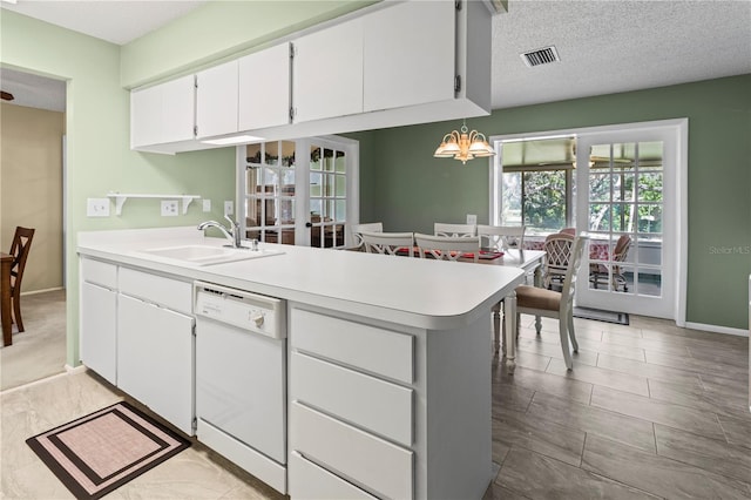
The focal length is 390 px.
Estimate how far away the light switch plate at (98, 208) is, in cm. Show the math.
Edge pixels: (86, 207), (110, 207)
Physical span ≈ 16.2 cm
Span in the image = 110 - 86 = 24 px
Depth = focal length * physical span / span in the image = 390 * 16.2 / 24 = 263.2 cm
